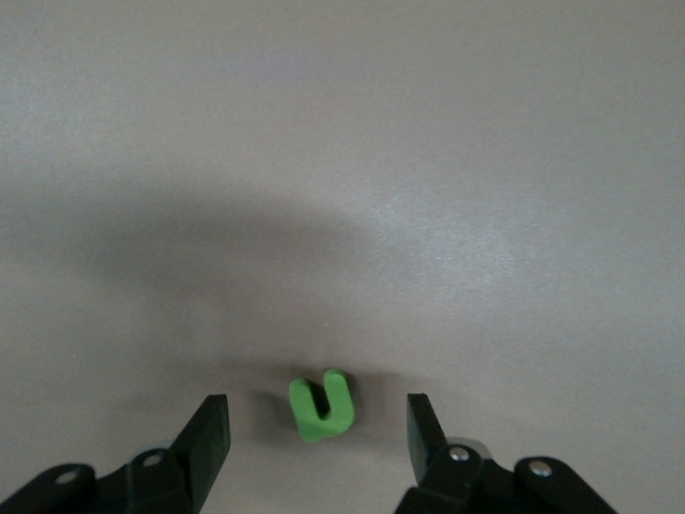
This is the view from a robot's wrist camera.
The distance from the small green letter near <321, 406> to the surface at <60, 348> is 10.7 cm.
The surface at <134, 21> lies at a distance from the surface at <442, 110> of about 12.5 cm.
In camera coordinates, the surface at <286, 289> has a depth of 16.7 cm.
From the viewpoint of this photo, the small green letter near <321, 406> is 17.1 cm away.
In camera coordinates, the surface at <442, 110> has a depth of 16.6 cm.
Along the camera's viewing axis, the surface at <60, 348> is 16.3 cm out.
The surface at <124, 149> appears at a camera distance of 16.1 cm.
